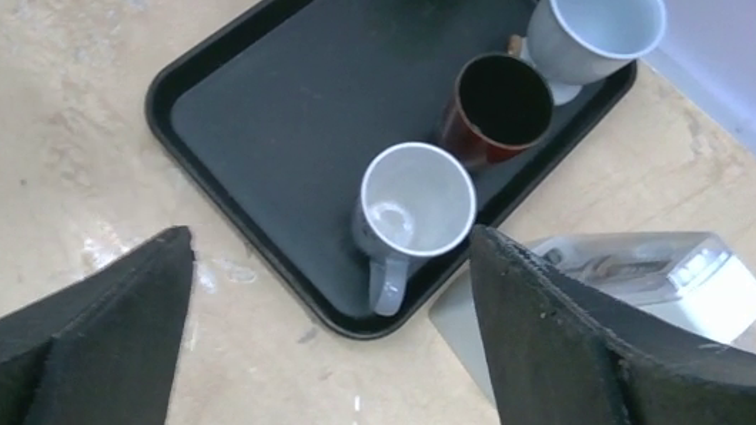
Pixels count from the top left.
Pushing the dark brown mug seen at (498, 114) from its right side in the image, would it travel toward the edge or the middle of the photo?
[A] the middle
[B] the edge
[A]
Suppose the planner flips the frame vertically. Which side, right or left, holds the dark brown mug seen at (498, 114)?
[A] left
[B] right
[B]
